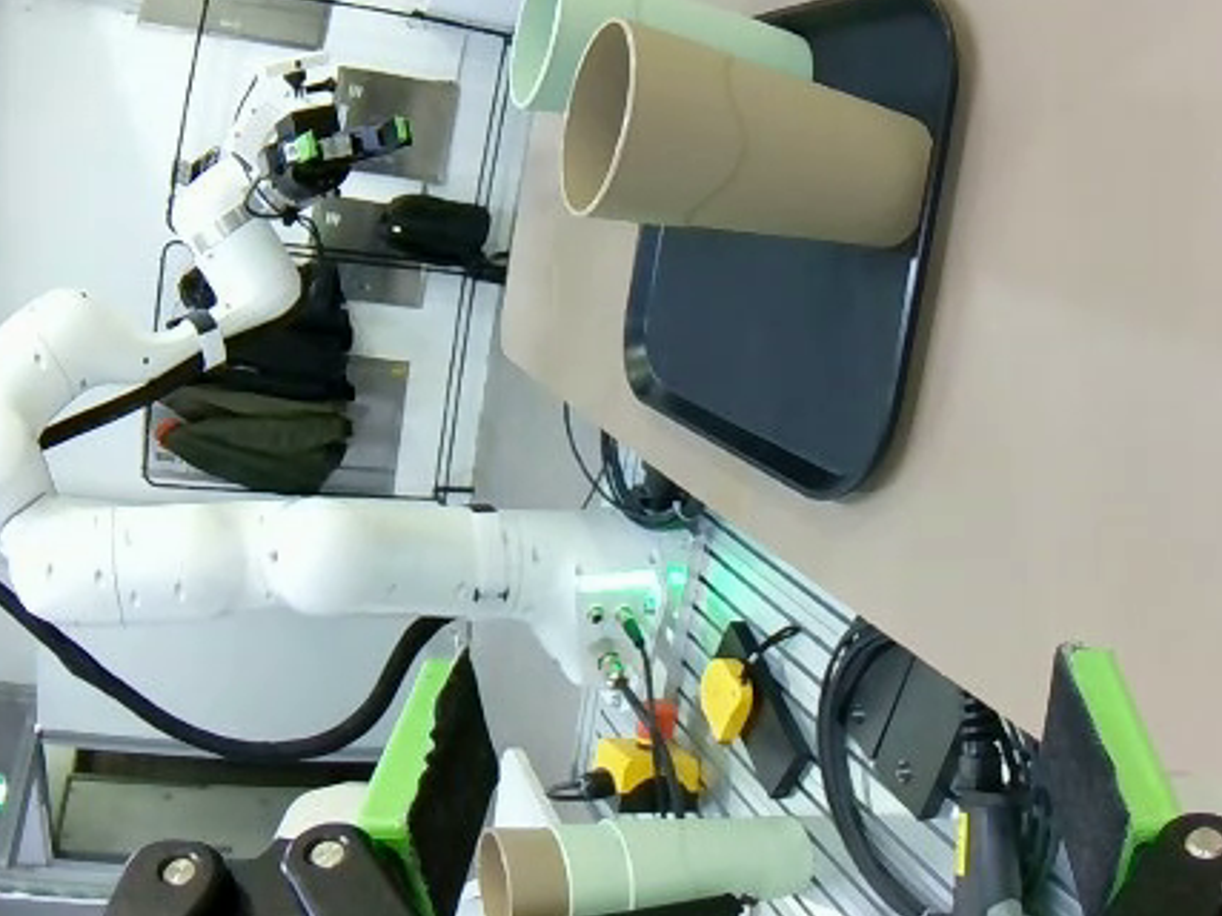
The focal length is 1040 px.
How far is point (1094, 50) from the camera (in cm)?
38.7
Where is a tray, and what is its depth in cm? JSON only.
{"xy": [771, 342], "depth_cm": 59.7}
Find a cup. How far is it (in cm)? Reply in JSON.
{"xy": [688, 133], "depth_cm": 40.2}
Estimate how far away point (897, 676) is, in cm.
67.8
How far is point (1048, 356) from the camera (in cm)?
40.2
